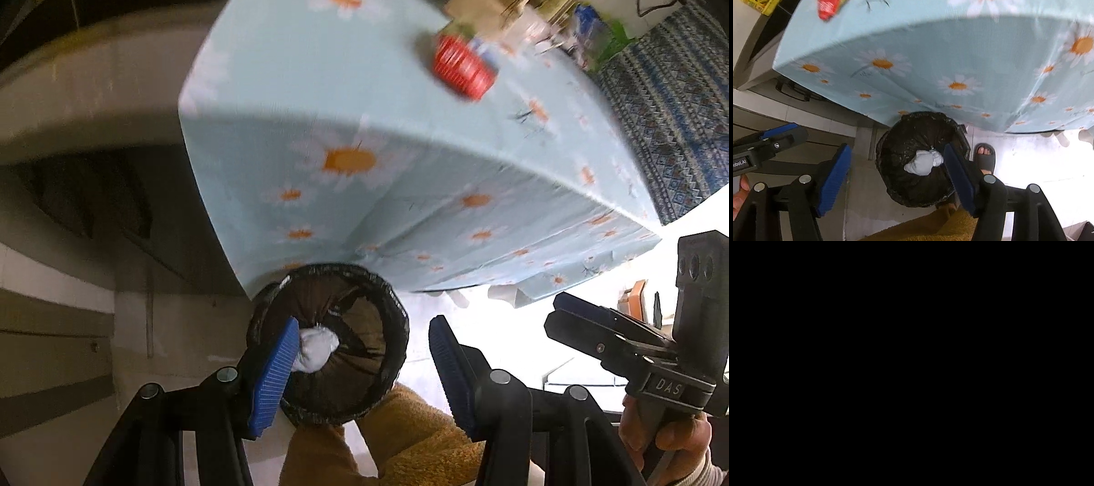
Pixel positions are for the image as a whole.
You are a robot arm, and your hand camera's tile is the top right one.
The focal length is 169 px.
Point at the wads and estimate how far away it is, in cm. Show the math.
Location: (921, 163)
Endpoints: (909, 173), (937, 151)
Size in the image = √((937 − 909)² + (173 − 151)²) = 36 px
True size ≈ 10.9 cm
Distance from the camera = focal length × true size / size in the image = 169 × 10.9 / 36 = 51.2 cm
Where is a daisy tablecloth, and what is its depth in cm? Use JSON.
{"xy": [953, 45], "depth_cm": 12.4}
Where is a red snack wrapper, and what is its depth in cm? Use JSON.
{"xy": [828, 4], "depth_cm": 15.0}
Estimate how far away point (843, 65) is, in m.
0.191
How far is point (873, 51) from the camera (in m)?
0.154
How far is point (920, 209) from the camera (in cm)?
84.7
